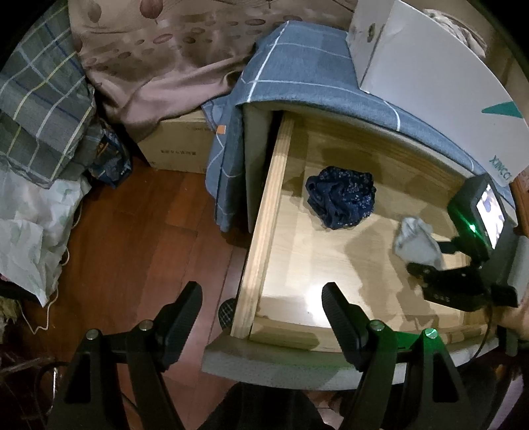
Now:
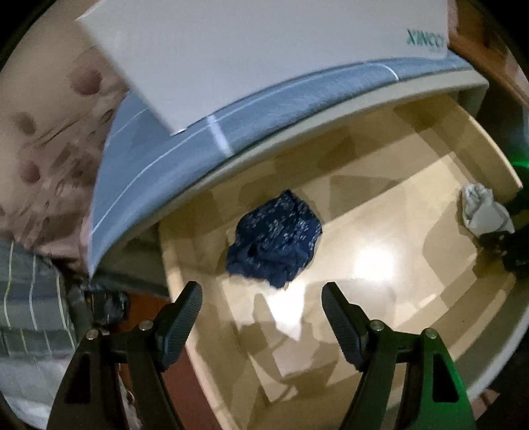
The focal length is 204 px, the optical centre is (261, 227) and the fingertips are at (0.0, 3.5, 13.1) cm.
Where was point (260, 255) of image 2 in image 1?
[333, 196]
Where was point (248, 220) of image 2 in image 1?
[336, 170]
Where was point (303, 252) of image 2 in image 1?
[357, 215]
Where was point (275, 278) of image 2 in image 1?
[332, 218]
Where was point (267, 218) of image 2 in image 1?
[350, 178]
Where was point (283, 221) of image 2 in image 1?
[360, 187]
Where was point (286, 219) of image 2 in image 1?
[362, 188]
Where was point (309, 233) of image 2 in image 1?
[367, 207]
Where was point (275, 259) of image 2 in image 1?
[342, 206]
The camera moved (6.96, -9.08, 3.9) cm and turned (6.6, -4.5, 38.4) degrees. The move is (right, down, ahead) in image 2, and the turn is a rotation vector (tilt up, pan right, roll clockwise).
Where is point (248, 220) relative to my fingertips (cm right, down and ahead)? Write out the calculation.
Same point in image 1: (336, 170)
Lens distortion: too large to triangulate
Depth ≈ 20.6 cm
Right of the camera = (x - centre x) × depth / focal length = (248 - 261) × 20.6 / 204 = -1.3 cm
Down from the camera = (y - centre y) × depth / focal length = (220 - 227) × 20.6 / 204 = -0.7 cm
From the fingertips = (right, down, depth) - fingertips = (-1.3, -0.7, 20.6) - (0.0, 3.5, 13.1) = (-1.3, -4.2, 7.5) cm
Would closing now pinch that exact spot? no
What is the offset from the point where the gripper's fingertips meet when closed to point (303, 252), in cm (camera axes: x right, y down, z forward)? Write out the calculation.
Same point in image 1: (357, 215)
Lens distortion: too large to triangulate
Depth ≈ 18.8 cm
Right of the camera ≈ 4.0 cm
Down from the camera ≈ 2.4 cm
From the fingertips = (right, down, depth) - fingertips = (4.0, 2.4, 18.8) - (0.0, 3.5, 13.1) = (4.0, -1.1, 5.7) cm
Would closing now pinch that exact spot? no
